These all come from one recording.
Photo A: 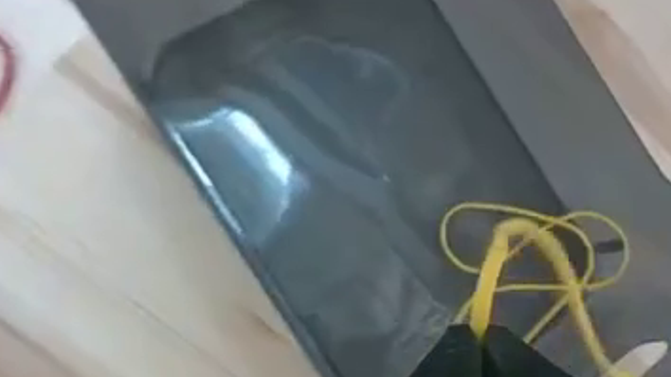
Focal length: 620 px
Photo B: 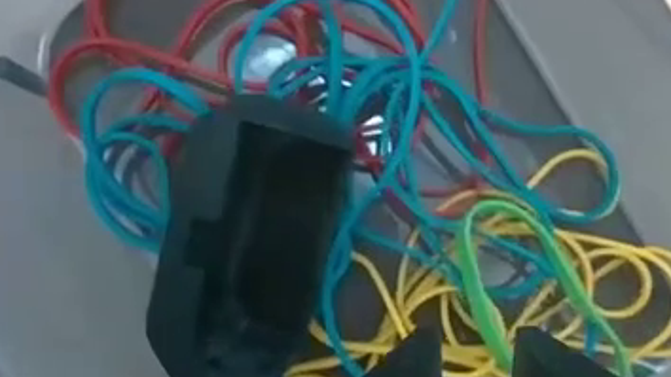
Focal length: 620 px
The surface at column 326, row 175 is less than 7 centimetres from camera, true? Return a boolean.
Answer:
False
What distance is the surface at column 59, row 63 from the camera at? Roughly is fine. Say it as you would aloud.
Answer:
Eighteen centimetres.
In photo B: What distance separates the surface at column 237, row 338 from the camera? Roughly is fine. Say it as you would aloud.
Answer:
Fourteen centimetres.
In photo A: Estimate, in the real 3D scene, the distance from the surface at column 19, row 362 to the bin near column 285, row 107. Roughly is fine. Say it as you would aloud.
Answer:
Thirteen centimetres.
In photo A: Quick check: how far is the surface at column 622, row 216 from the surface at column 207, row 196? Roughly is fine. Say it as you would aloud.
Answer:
Seventeen centimetres.
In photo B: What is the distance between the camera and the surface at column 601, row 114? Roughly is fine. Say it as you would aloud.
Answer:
Eighteen centimetres.
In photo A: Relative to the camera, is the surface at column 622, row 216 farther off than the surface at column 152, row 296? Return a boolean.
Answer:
True
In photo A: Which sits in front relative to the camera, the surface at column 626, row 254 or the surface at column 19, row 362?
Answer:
The surface at column 19, row 362.
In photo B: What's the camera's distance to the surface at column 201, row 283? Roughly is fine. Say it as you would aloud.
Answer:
Fourteen centimetres.
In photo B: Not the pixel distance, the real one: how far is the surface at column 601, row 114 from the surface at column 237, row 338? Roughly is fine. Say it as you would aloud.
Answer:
Twelve centimetres.
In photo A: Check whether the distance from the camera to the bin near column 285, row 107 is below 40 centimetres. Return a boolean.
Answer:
True
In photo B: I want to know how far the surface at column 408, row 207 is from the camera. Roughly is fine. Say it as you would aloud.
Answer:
Seventeen centimetres.
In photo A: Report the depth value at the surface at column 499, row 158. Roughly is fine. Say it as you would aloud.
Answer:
Twenty-six centimetres.
